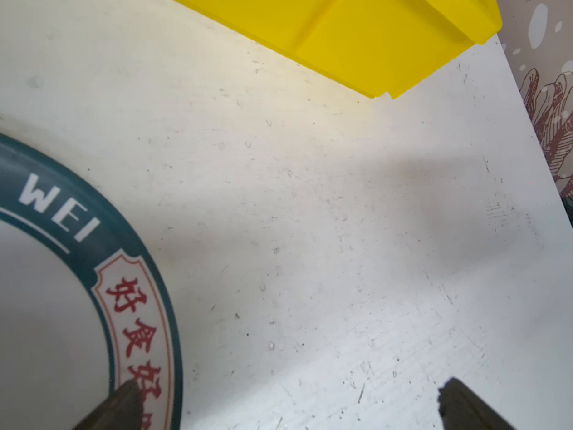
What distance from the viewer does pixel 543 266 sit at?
373 millimetres

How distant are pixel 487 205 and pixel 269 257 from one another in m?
0.286

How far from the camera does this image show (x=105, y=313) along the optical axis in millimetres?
125

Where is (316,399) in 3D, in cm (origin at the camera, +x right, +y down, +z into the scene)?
(1.6, 9.4, 16.6)

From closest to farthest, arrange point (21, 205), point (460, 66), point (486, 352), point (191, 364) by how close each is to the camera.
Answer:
point (21, 205) < point (191, 364) < point (486, 352) < point (460, 66)

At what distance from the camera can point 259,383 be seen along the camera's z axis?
0.498 ft

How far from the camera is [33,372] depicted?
0.111 m

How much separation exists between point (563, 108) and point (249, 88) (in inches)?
23.19

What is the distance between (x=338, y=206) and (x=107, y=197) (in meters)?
0.139

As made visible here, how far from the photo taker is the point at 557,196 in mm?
470

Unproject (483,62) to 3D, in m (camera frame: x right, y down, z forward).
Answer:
(0.292, -0.210, 0.453)

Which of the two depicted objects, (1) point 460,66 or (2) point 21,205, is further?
(1) point 460,66

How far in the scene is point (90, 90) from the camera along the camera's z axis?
0.485 ft

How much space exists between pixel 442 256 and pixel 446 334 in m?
0.061

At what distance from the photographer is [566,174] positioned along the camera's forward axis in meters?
0.519

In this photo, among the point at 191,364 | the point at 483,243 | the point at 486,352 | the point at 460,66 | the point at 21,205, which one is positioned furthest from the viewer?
the point at 460,66

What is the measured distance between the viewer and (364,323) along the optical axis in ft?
0.650

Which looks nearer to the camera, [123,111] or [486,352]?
[123,111]

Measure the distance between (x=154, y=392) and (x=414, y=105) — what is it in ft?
1.028

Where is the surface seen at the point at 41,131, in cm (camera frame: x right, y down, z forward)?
(-10.6, -3.3, 13.4)

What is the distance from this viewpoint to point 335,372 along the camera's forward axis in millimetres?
177

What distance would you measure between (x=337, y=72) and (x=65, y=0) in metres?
0.173

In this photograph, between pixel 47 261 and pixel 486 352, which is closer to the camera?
pixel 47 261
